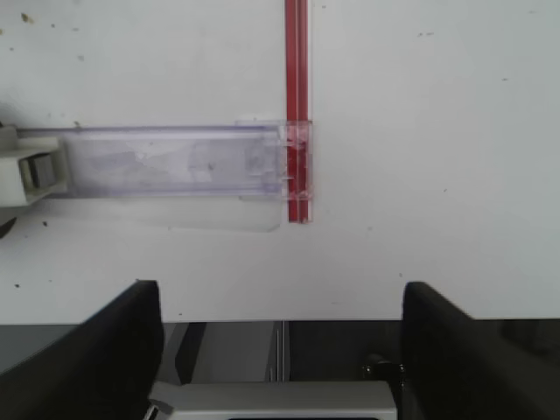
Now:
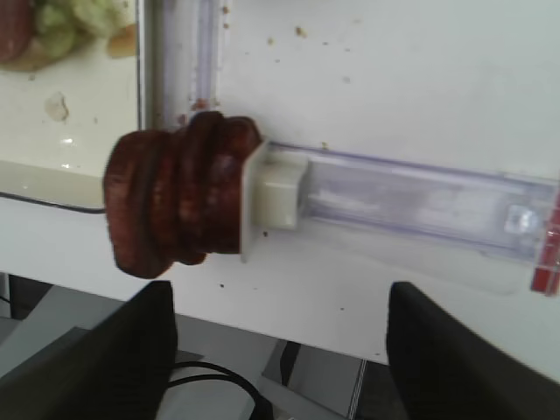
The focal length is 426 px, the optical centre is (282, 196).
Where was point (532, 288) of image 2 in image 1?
[289, 220]
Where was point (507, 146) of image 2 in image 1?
[231, 98]
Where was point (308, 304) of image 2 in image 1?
[103, 282]
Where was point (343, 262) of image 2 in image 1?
[124, 233]
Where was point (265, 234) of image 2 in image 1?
[44, 223]
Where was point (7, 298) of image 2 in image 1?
out of view
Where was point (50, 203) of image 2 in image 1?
out of view
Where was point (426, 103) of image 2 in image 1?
[153, 70]
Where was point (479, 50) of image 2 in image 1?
[183, 16]
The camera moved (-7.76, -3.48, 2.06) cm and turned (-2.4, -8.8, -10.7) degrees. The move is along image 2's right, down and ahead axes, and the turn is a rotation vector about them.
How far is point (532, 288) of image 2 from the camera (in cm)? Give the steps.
In image 1: (289, 220)
Lens distortion: small
With the camera's turn undone = (289, 220) rotated by (2.4, 8.8, 10.7) degrees = (352, 209)
Parallax in x = 352 − 532 = -180 px
Pixels from centre = 352 − 282 = 70 px
Depth = (focal length × move right − pixels from centre × move ahead) ÷ parallax = (426 × (-7.76) − 70 × 2.06) ÷ (-180) = (-3305.76 − 144.2) ÷ (-180) = -3449.96 ÷ (-180) = 19.2 cm
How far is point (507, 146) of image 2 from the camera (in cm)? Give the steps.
In image 1: (231, 98)
Lens distortion: small
With the camera's turn undone = (231, 98) rotated by (2.4, 8.8, 10.7) degrees = (317, 78)
Parallax in x = 317 − 507 = -190 px
Pixels from centre = 317 − 282 = 35 px
Depth = (focal length × move right − pixels from centre × move ahead) ÷ parallax = (426 × (-7.76) − 35 × 2.06) ÷ (-190) = (-3305.76 − 72.1) ÷ (-190) = -3377.86 ÷ (-190) = 17.8 cm
